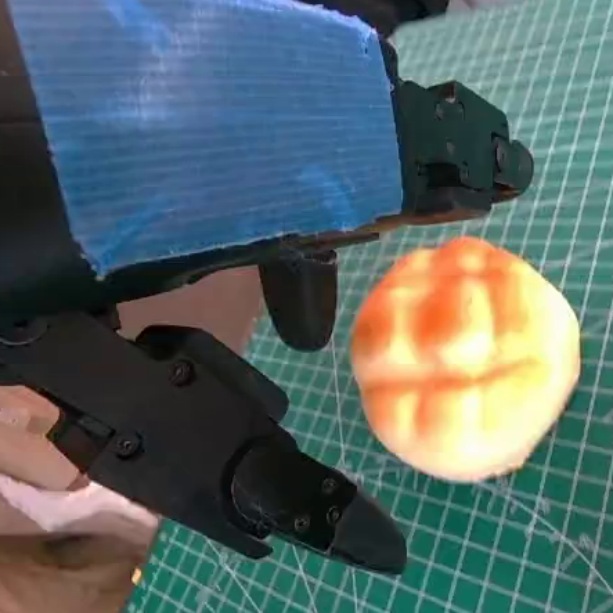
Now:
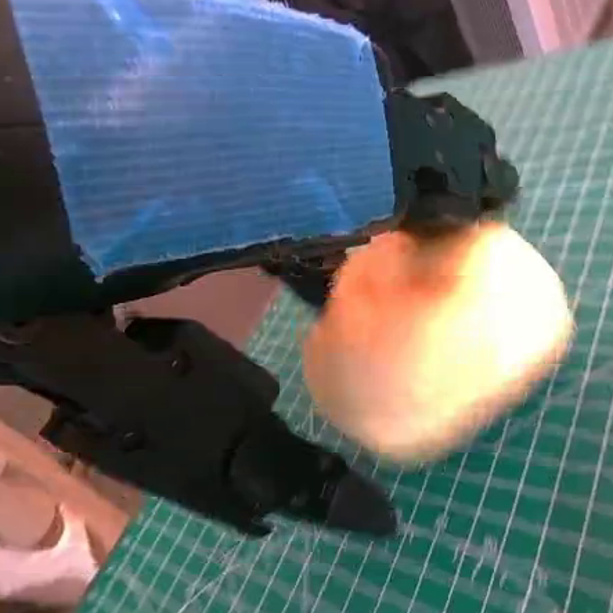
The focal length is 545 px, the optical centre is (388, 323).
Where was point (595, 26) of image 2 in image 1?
out of view
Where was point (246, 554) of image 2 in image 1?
hidden
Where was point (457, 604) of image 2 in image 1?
[478, 530]
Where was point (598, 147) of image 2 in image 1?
[586, 106]
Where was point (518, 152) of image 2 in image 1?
[509, 110]
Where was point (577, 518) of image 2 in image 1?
[574, 458]
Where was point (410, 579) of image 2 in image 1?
[438, 513]
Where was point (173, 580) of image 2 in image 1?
hidden
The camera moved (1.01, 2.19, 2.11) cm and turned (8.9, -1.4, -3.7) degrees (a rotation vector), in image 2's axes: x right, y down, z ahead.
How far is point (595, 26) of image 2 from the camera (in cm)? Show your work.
Same point in image 1: out of view, so can't triangulate
Estimated depth ~ 164.5 cm
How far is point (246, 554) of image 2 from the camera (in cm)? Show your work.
Same point in image 1: hidden, so can't triangulate
Estimated depth ~ 17.8 cm
